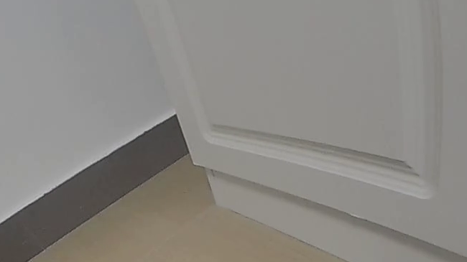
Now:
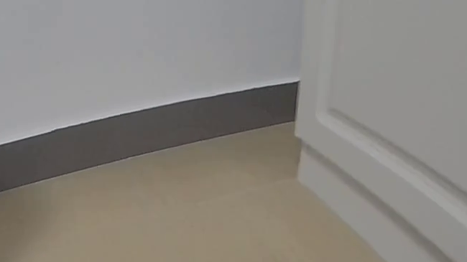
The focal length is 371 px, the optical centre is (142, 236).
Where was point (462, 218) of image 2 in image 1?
[384, 184]
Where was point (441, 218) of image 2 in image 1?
[363, 192]
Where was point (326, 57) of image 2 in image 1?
[188, 78]
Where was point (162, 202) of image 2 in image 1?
out of view
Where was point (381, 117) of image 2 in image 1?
[262, 115]
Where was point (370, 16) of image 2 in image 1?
[209, 20]
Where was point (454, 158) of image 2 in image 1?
[348, 127]
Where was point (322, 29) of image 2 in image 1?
[174, 53]
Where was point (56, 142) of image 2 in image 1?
out of view
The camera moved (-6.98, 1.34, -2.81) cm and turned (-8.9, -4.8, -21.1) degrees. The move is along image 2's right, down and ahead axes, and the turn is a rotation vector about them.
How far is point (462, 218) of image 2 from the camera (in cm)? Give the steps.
In image 1: (384, 184)
Lens distortion: too large to triangulate
Depth by eye ≈ 29.8 cm
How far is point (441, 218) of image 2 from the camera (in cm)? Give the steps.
In image 1: (363, 192)
Lens distortion: too large to triangulate
Depth by eye ≈ 32.3 cm
